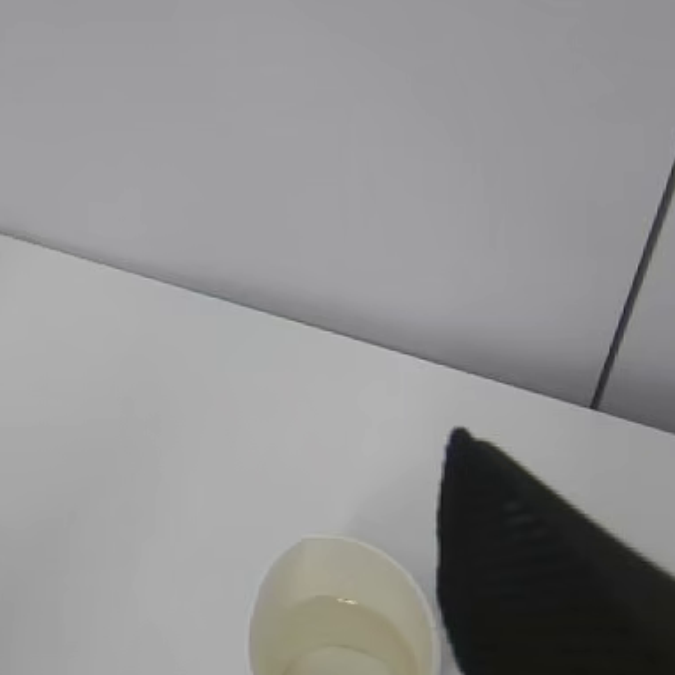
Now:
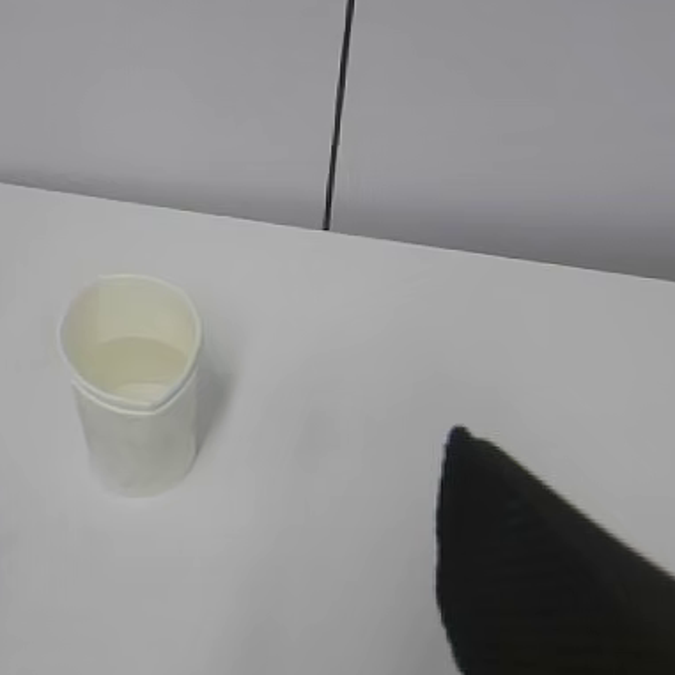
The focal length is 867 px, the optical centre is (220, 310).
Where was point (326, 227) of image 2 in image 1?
[597, 404]
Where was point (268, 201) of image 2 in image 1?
[522, 357]
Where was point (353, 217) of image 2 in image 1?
[638, 394]
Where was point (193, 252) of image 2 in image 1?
[420, 420]
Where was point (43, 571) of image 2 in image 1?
out of view
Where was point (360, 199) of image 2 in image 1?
[650, 374]
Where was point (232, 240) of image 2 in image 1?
[472, 407]
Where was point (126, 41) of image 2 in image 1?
[364, 166]
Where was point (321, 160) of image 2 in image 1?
[605, 327]
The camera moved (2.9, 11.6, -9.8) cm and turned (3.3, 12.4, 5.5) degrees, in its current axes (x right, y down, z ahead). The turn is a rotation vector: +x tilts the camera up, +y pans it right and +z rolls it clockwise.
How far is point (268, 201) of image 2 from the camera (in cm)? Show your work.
Match in image 1: (522, 357)
Lens distortion: small
With the camera's turn undone = (522, 357) rotated by (-3.3, -12.4, -5.5) degrees = (330, 385)
Disparity in y = 385 - 201 = 184 px
Pixels from centre = 385 - 310 = 75 px
Depth = (focal length · move down - pixels from centre · move ahead) / disparity = (867 · 11.6 - 75 · (-9.8)) / 184 = (10057.2 - (-735)) / 184 = 10792.2 / 184 = 58.7 cm
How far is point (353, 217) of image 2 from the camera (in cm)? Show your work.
Match in image 1: (638, 394)
Lens distortion: small
With the camera's turn undone = (638, 394) rotated by (-3.3, -12.4, -5.5) degrees = (435, 407)
Disparity in y = 407 - 217 = 190 px
Pixels from centre = 407 - 310 = 97 px
Depth = (focal length · move down - pixels from centre · move ahead) / disparity = (867 · 11.6 - 97 · (-9.8)) / 190 = (10057.2 - (-950.6)) / 190 = 11007.8 / 190 = 57.9 cm
